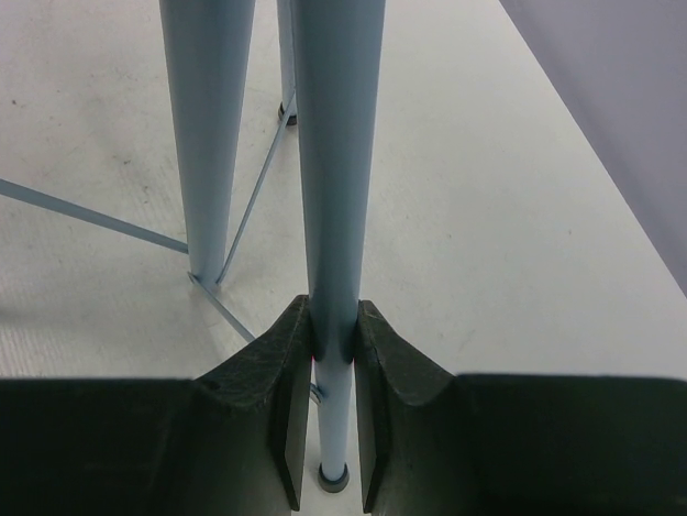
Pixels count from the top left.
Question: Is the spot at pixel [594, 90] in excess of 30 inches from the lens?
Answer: No.

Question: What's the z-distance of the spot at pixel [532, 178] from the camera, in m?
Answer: 0.409 metres.

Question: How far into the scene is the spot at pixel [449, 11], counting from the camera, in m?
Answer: 0.449 metres.

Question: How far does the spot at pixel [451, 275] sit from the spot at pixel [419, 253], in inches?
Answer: 1.3 inches.

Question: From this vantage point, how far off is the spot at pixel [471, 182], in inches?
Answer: 15.2 inches.

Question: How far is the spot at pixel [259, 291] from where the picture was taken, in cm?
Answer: 30.5 centimetres.

